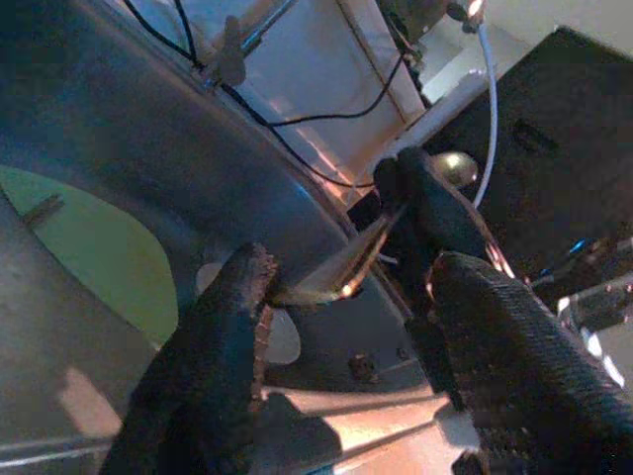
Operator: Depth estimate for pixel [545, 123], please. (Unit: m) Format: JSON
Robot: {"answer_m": 0.568}
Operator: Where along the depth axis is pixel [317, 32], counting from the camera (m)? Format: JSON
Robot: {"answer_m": 0.556}
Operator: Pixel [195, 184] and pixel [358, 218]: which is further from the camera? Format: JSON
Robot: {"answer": "pixel [358, 218]"}
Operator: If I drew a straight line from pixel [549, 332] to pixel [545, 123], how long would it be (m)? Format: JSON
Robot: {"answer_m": 0.603}
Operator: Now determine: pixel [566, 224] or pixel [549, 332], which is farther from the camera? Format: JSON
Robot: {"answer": "pixel [566, 224]"}
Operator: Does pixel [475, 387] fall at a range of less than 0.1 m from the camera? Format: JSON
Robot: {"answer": true}
